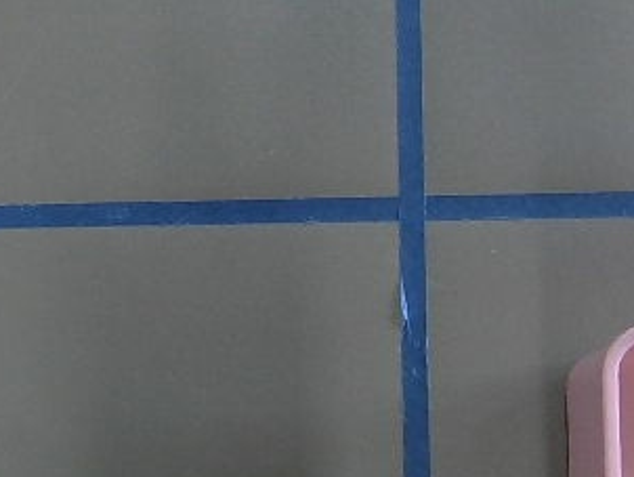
- distance camera to the point at (x=106, y=333) (cm): 39.6
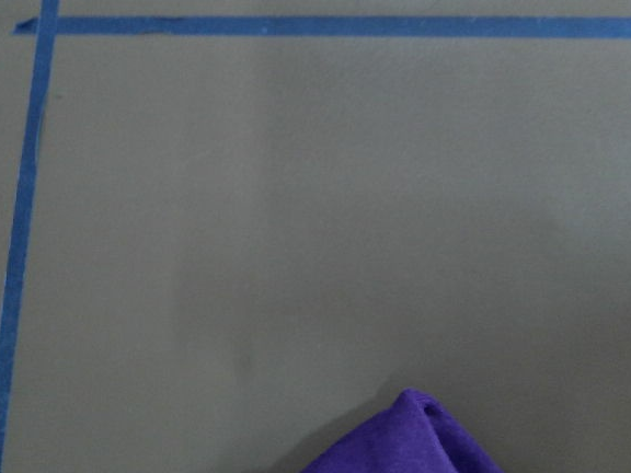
- distance camera to the point at (x=288, y=435) (cm): 22.7
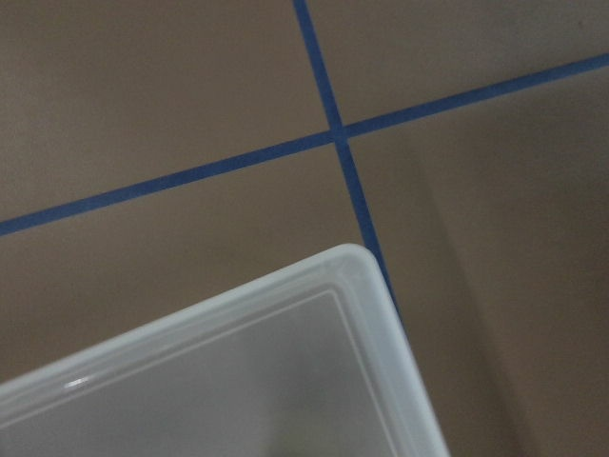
- distance camera to the point at (x=269, y=313) (cm): 33.2
